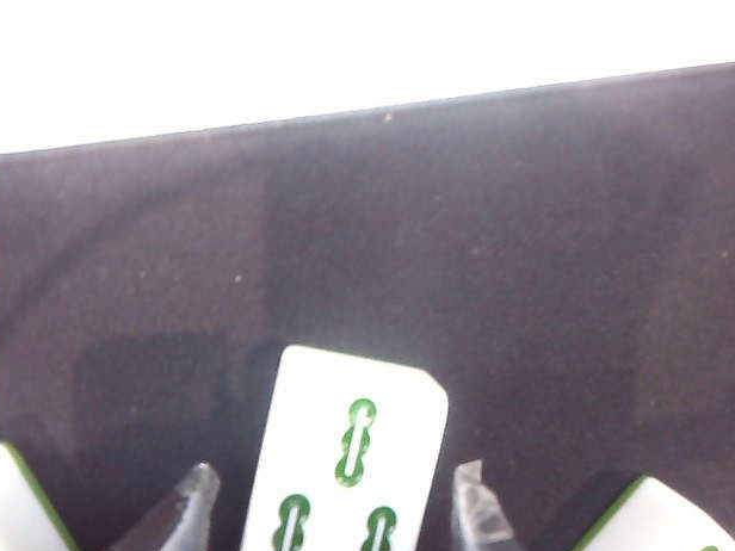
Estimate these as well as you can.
the surface at (659,132) depth value: 5 inches
measured depth of the surface at (82,149): 4 inches
viewer distance to the surface at (337,211): 5 inches
farther of the surface at (471,512) and the surface at (600,303): the surface at (600,303)
3D dist the surface at (600,303) to the surface at (202,22): 4 inches
